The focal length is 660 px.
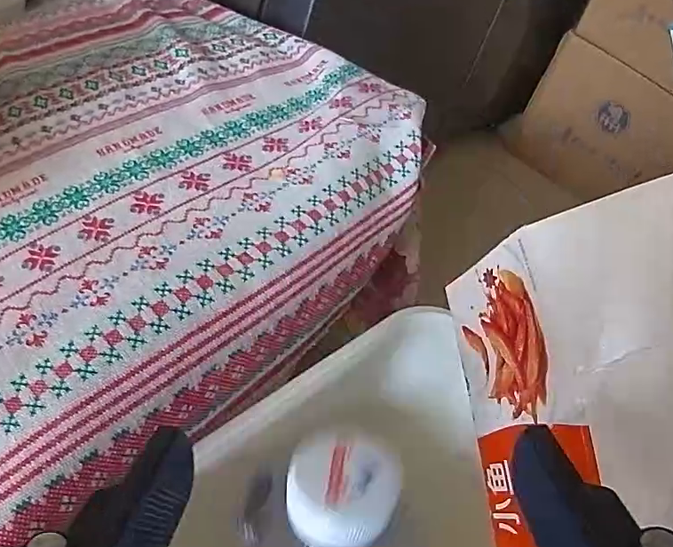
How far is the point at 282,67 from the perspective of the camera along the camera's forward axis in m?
0.37

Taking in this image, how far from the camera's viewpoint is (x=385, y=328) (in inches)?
11.96

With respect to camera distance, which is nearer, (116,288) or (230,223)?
(116,288)

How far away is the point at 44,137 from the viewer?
265mm

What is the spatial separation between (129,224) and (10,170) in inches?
3.08

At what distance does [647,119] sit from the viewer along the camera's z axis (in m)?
0.93

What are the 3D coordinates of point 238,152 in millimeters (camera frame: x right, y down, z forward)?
(-53, -66, 291)

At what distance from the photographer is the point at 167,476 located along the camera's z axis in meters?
0.09

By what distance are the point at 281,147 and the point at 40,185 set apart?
13.2 centimetres

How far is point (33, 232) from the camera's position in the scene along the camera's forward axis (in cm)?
21.8

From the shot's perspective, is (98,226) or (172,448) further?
(98,226)

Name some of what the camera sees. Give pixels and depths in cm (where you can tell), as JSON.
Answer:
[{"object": "white bin", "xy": [345, 359], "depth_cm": 28.2}, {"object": "carton", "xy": [620, 334]}, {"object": "counter", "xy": [160, 227], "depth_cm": 23.9}]

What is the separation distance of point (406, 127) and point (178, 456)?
0.27 m

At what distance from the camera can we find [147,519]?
0.08 metres

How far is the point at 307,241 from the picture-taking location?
0.25 metres

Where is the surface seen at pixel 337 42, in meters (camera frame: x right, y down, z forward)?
(0.000, -0.252, 0.563)

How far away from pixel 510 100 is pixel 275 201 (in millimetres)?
978

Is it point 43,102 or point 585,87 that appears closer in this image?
point 43,102
